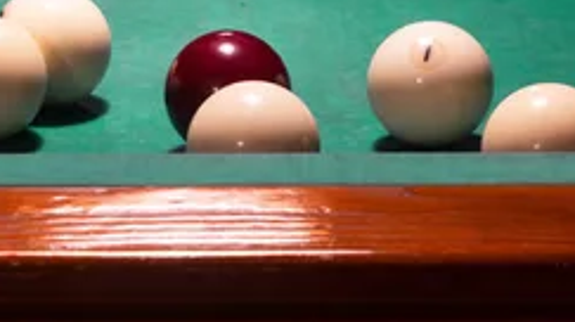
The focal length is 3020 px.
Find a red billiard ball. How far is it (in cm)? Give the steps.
Pixel: (218, 72)
Opposite edges: (164, 95), (270, 46)
Size in the image = √((270 - 164)² + (95 - 46)²) = 117 px
True size ≈ 6.3 cm
Distance from the camera = focal length · true size / size in the image = 3020 · 6.3 / 117 = 162.6 cm
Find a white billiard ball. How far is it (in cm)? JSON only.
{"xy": [550, 121], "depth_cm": 154.7}
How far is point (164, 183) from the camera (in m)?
1.378
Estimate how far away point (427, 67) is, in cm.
158.1
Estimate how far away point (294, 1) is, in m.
1.817
